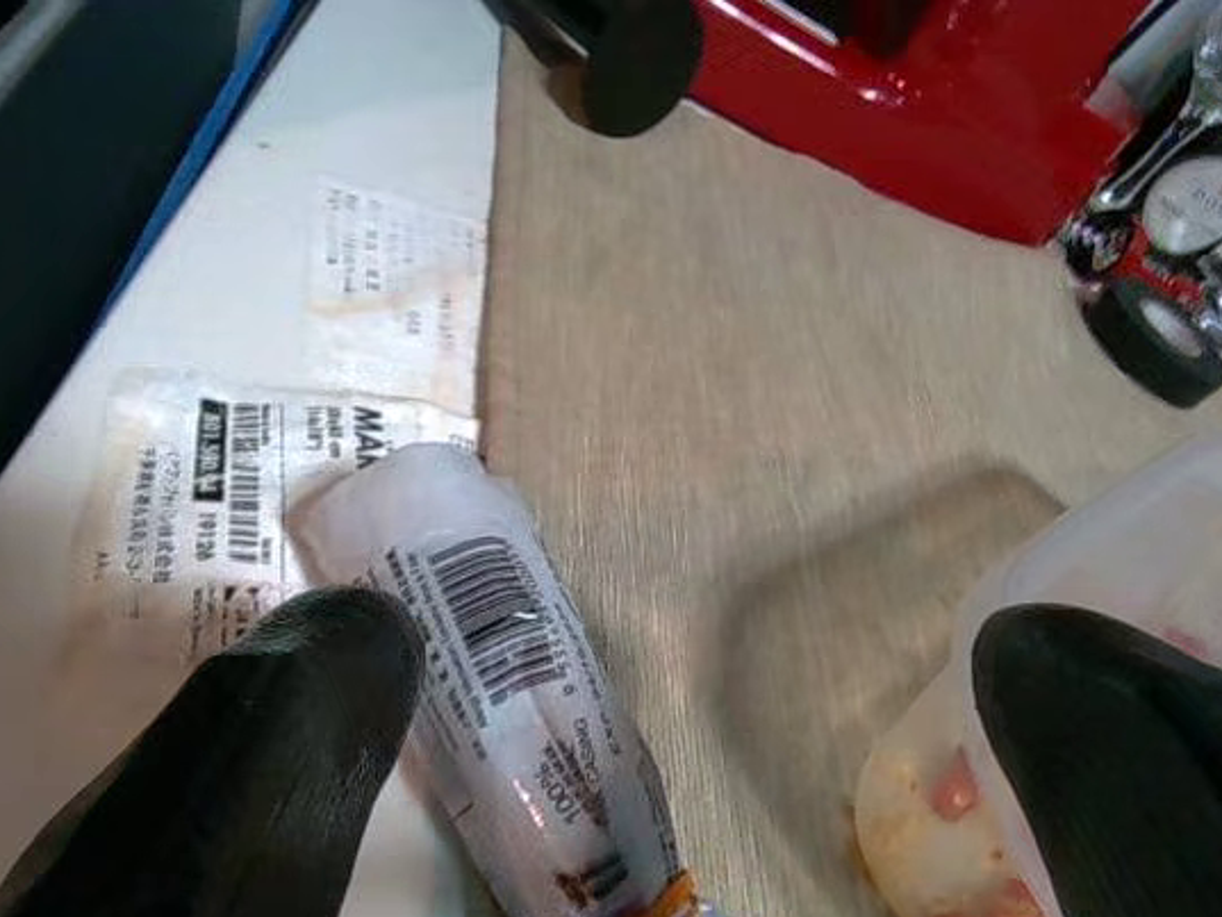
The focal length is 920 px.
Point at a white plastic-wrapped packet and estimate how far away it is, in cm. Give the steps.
Position in the image: (542, 774)
Edges: (476, 864), (652, 759)
Span in the image = sqrt((652 - 476)**2 + (864 - 759)**2) = 205 px
Real span ~ 3.2 cm
Depth = focal length * real span / span in the image = 920 * 3.2 / 205 = 14.4 cm
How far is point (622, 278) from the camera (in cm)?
27.0
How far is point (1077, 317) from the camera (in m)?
0.419
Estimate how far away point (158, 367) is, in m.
0.179
